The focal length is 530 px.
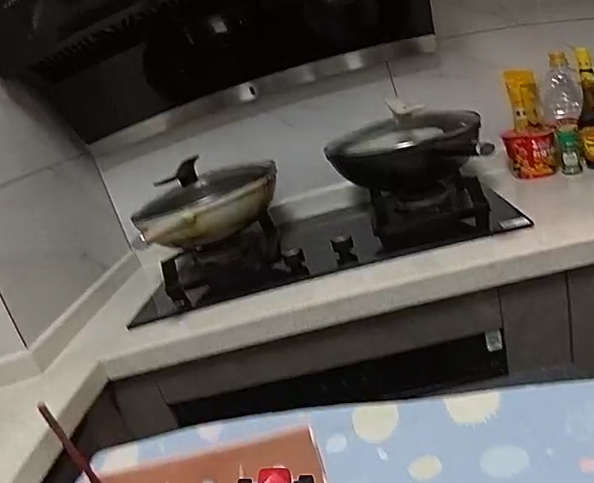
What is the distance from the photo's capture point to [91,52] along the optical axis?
106.6cm

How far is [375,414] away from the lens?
1.841 ft

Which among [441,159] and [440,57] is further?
[440,57]

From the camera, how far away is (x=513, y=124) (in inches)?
49.65

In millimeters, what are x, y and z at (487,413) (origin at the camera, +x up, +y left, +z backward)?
(-176, -206, -521)

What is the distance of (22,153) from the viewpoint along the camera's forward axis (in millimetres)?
1043

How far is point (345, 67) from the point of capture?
121.1 centimetres

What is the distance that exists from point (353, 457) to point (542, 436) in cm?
20.1

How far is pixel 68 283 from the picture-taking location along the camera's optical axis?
1082 millimetres

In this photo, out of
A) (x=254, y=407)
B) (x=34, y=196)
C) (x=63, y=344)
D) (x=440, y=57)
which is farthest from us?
(x=440, y=57)

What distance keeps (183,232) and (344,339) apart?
37.9cm

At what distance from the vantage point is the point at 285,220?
1.351 metres

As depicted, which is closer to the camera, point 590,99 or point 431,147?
point 431,147

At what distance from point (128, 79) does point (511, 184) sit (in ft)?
2.937

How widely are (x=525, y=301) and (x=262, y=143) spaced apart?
2.558 feet

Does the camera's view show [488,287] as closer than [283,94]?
Yes

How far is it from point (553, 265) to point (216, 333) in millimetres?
542

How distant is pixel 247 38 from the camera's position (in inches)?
44.71

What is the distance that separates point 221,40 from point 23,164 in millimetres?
505

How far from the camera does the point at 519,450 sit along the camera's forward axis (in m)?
0.460

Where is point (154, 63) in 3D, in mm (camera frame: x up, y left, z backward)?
(421, 316, -1151)

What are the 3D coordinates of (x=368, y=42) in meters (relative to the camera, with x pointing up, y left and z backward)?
(0.466, -0.163, -1.165)

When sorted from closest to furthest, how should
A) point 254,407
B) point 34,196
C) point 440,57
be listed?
point 254,407 < point 34,196 < point 440,57
